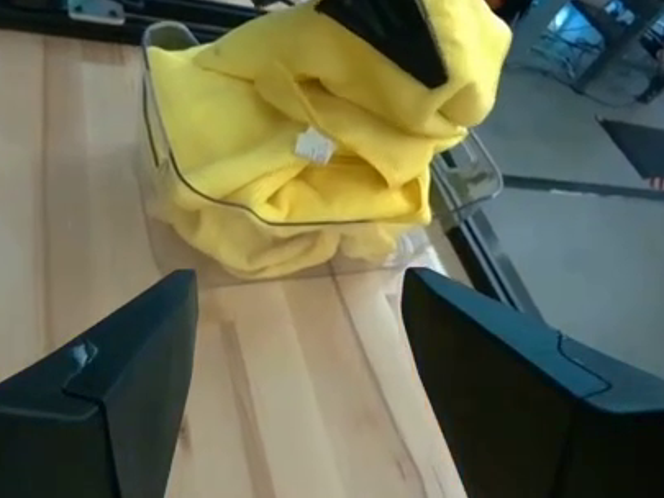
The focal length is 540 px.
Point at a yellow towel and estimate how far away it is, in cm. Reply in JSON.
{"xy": [269, 210], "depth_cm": 32.3}
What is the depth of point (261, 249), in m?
0.361
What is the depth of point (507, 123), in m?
2.450
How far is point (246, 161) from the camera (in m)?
0.316
